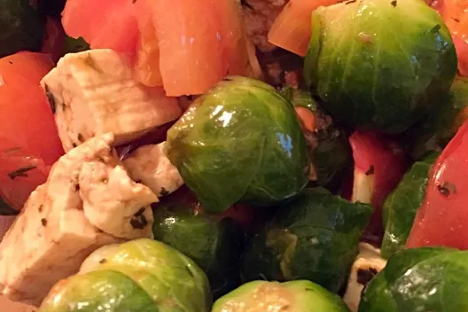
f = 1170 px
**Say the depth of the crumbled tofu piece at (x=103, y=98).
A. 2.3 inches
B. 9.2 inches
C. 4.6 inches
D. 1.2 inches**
B

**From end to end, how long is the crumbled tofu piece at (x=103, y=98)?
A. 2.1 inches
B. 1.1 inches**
B

